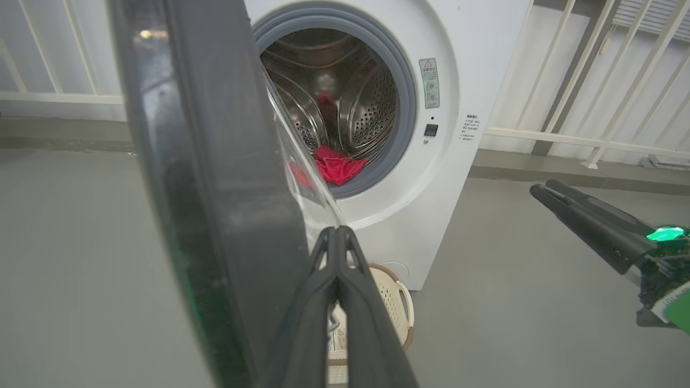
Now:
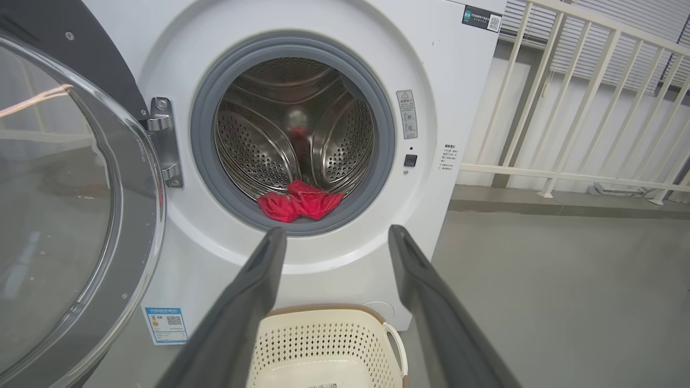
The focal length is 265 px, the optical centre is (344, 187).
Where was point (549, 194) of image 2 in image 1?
[594, 164]
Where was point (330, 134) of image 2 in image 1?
[357, 98]
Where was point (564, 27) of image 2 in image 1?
out of view
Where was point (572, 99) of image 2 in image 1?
[635, 56]
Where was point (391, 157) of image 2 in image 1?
[412, 126]
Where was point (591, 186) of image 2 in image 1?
[644, 158]
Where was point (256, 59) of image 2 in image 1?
[280, 31]
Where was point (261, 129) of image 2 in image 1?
[290, 93]
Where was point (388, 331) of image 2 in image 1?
[400, 289]
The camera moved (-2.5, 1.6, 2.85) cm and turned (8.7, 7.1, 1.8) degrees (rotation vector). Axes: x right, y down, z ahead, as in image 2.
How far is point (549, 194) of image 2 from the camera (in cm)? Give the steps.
Match in image 1: (594, 164)
Lens distortion: too large to triangulate
Estimated depth: about 159.1 cm
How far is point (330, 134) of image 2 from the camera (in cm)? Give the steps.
Match in image 1: (357, 98)
Lens distortion: small
With the camera's turn undone = (357, 98) rotated by (-8.7, -7.1, -1.8) degrees = (322, 141)
Shift in x = 322 - 330 = -8 px, too small to triangulate
Estimated depth: about 78.0 cm
